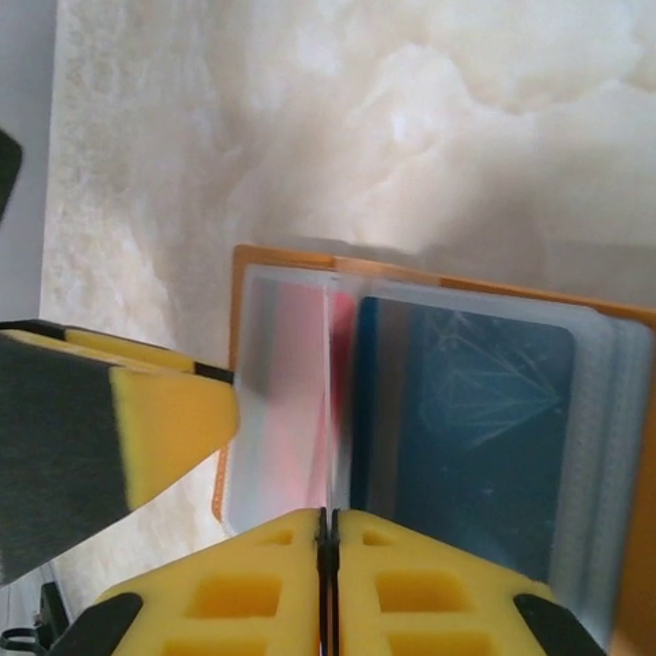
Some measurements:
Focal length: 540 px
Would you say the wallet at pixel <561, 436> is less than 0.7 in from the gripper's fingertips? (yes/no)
no
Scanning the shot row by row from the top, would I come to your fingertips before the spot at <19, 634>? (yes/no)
yes
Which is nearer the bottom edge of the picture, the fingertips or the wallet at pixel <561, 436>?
the fingertips
